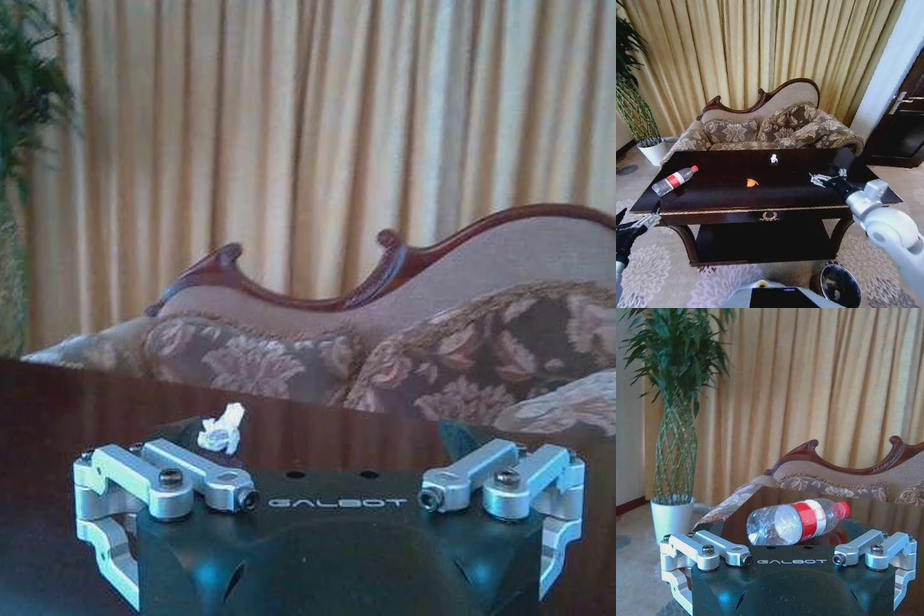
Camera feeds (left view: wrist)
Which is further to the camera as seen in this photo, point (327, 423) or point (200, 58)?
point (200, 58)

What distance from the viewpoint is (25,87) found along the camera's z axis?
5.844 ft

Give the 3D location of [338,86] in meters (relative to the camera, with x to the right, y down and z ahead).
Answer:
(0.130, -0.953, 2.162)

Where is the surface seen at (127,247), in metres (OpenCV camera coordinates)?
(-0.904, -0.306, 2.497)

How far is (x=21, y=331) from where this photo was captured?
2.07 m

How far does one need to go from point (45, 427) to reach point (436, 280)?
135.1 cm

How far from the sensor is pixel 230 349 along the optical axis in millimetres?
1584

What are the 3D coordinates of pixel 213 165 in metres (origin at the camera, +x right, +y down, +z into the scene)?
(-0.440, -0.663, 2.337)

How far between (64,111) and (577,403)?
2.11 metres

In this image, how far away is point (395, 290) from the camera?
5.577ft

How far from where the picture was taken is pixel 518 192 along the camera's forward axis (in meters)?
2.07

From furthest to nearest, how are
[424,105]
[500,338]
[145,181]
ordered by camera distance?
[145,181] → [424,105] → [500,338]

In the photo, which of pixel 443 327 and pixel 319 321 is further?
pixel 319 321

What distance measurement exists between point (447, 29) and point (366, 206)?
753 mm

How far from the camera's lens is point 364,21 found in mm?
2074

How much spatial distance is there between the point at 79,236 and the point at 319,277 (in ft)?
4.14

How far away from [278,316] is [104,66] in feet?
5.26

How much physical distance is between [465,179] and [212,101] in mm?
1178

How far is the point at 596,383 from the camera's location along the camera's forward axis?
1.13m

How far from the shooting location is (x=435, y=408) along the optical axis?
137.5cm

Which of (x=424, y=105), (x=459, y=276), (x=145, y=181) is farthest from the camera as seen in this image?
(x=145, y=181)

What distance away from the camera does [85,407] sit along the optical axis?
1.750ft
